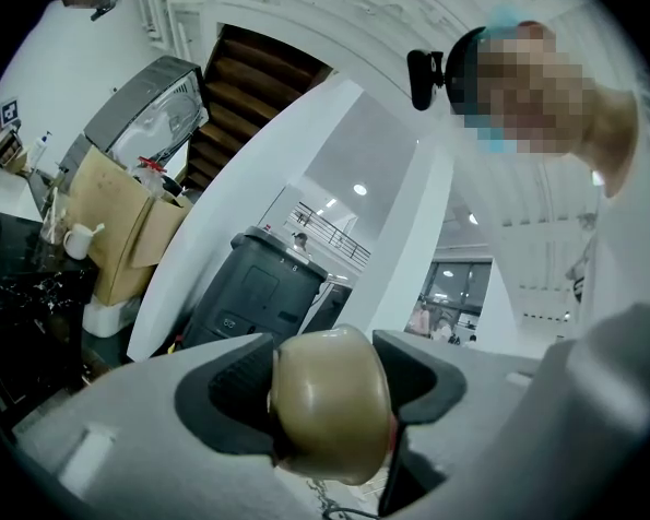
(1) In this image, which is closer: the surface at (187, 187) or the surface at (463, 320)?
(A) the surface at (463, 320)
(B) the surface at (187, 187)
Solution: (B)
(2) Depth estimate for the surface at (312, 231), please.
(A) 2.41 m
(B) 5.91 m
(C) 3.77 m
Solution: (B)
(3) What's the depth to the surface at (342, 198)?
(A) 1.73 m
(B) 10.81 m
(C) 5.87 m
(D) 3.19 m
Solution: (C)
(4) In this picture, how far from the camera is the surface at (356, 318)?
(A) 2.80 m
(B) 0.36 m
(C) 0.71 m
(D) 1.41 m
Solution: (C)
(5) Measure the straight-line distance from the surface at (463, 320) to the surface at (354, 209).
(A) 3.63 m
(B) 5.58 m
Solution: (B)
(6) Nearer to camera: the surface at (354, 209), or the surface at (181, 180)?
(A) the surface at (354, 209)
(B) the surface at (181, 180)
Solution: (B)
(7) Distance from the surface at (342, 198) to the surface at (312, 231)?
(A) 0.61 m
(B) 1.65 m
(C) 2.71 m
(D) 1.01 m
Solution: (B)
